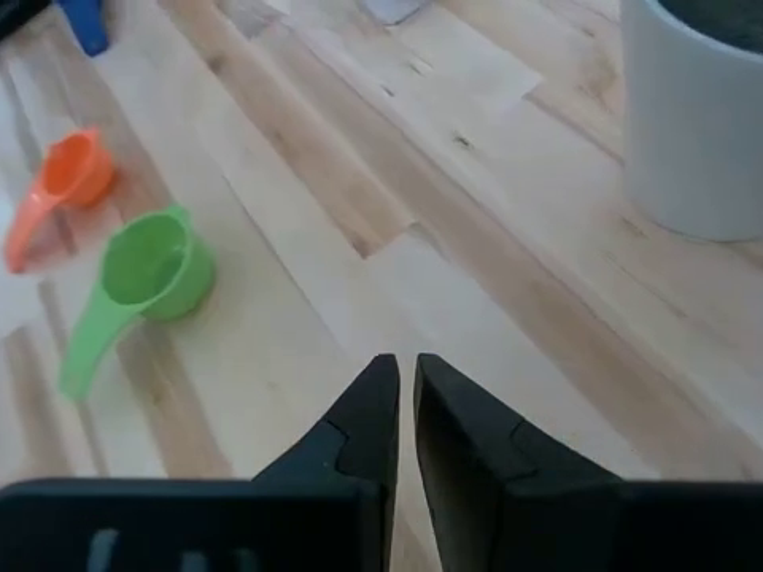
### Viewing the camera frame through a mirror by mistake, on which side of the gripper would the orange cup seem to be, right or left?
a. right
b. left
a

### Moving sideways, through which edge could the orange cup leave the frame only after the longer trip: right or left?
a. right
b. left
a

